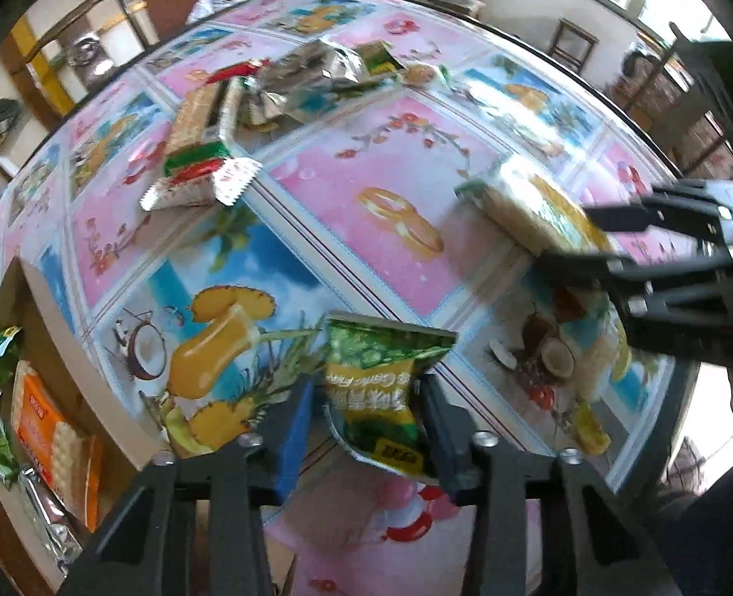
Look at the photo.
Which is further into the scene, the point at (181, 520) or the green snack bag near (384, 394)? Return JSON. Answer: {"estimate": "green snack bag near (384, 394)"}
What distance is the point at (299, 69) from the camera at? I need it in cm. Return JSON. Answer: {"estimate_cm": 16.5}
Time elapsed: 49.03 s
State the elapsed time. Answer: The elapsed time is 49.03 s.
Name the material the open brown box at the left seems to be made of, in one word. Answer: Cardboard
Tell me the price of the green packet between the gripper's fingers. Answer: I can't tell its price from the photo.
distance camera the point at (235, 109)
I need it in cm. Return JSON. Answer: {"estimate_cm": 17.0}
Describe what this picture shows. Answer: Black gripper fingers are around a small green packet on a table with a colourful fruit-patterned cover, with other wrapped snacks, a box at the left and another black gripper at the right.
